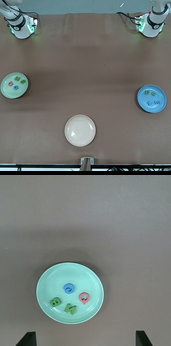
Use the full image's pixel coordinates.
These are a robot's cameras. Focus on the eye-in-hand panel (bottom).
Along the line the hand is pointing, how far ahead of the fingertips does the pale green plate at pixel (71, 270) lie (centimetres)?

33.7 centimetres

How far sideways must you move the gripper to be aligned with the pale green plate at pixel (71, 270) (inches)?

Left: 2.4 inches

